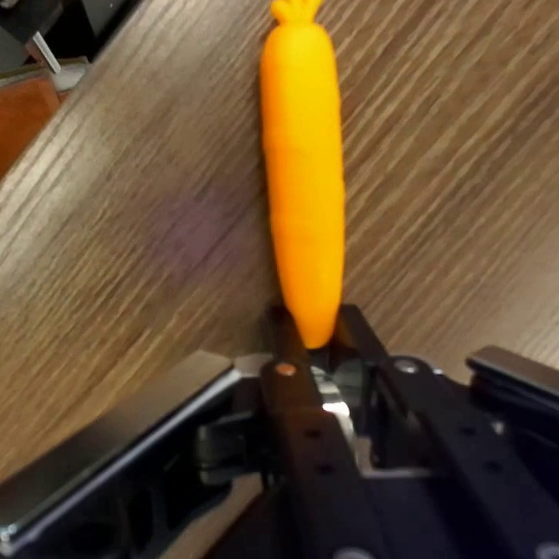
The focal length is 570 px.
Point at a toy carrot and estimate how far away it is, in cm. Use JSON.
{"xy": [303, 155], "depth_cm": 15.3}
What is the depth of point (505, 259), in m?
0.180
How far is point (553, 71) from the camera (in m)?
0.172
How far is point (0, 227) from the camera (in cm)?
16.1
